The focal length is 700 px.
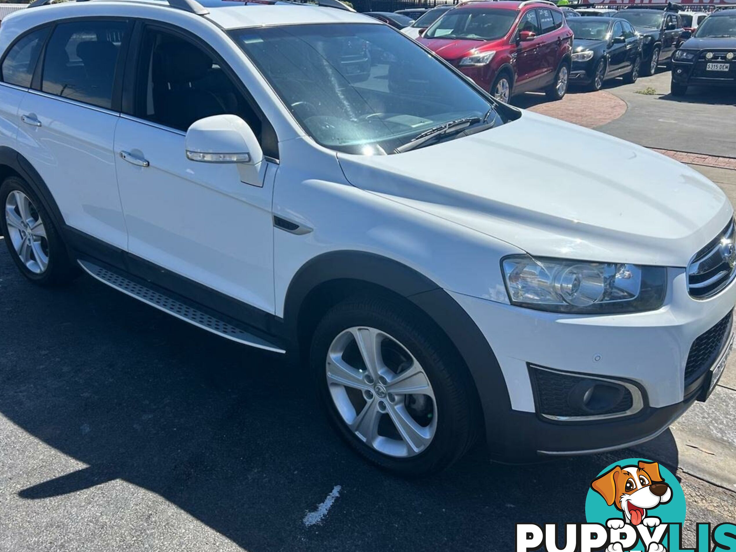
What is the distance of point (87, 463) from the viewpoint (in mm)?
3078

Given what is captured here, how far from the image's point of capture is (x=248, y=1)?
13.1ft

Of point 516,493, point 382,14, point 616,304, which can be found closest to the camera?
point 616,304

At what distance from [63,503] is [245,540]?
80 cm

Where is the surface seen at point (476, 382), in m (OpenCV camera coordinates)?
(0.39, 0.39, 2.56)

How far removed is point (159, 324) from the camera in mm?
4371

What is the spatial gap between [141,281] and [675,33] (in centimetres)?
2021

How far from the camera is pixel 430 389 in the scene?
2700 millimetres

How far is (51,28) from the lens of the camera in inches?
169

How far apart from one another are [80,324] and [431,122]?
2521mm

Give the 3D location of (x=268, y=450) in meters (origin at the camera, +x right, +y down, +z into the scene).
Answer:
(-0.45, 0.79, 3.17)

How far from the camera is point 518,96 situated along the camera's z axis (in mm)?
14054

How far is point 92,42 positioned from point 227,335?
1960 mm

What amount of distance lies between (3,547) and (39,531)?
130mm

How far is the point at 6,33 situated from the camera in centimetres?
458

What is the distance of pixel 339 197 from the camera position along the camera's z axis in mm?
2810

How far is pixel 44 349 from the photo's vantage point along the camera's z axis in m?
4.04

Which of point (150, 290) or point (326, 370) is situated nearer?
point (326, 370)

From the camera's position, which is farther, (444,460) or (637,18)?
(637,18)

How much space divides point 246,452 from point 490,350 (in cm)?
131

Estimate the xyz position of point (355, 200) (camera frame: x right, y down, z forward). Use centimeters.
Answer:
(-5, -30, 277)

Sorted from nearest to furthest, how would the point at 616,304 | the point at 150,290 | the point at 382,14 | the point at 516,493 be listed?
the point at 616,304, the point at 516,493, the point at 150,290, the point at 382,14

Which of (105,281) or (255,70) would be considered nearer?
(255,70)
